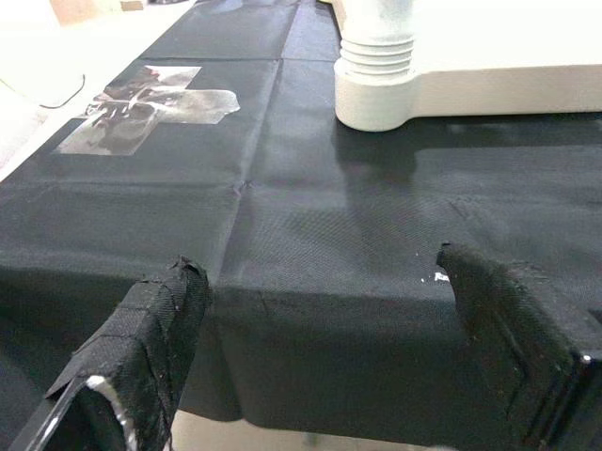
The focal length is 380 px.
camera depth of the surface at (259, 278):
19.3 cm.
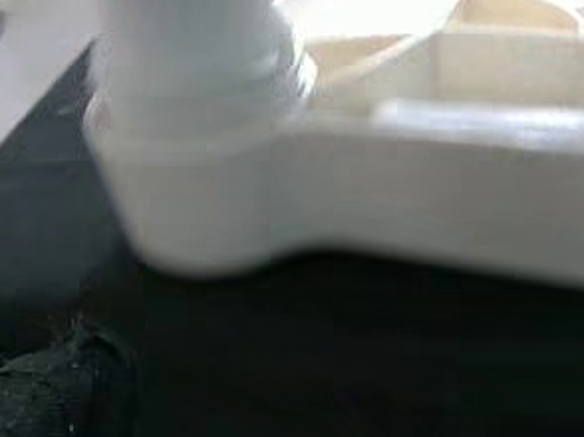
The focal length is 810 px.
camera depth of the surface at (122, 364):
9.3 cm.
